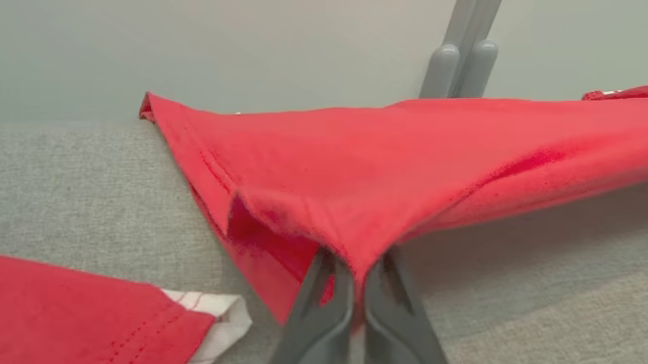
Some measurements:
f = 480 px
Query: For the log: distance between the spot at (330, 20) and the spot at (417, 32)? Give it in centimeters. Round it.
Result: approximately 10 cm
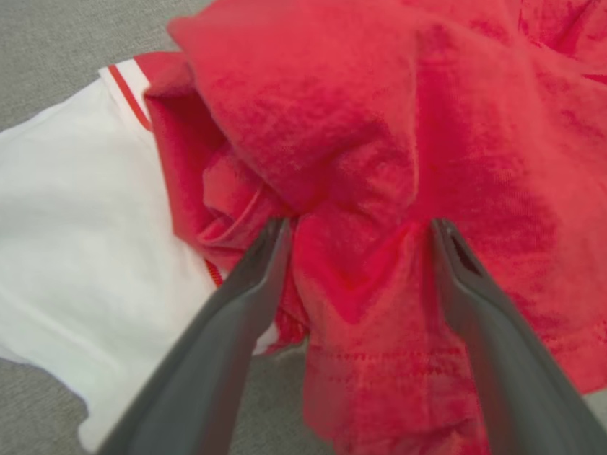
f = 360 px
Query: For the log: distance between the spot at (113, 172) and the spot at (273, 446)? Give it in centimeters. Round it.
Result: approximately 12 cm
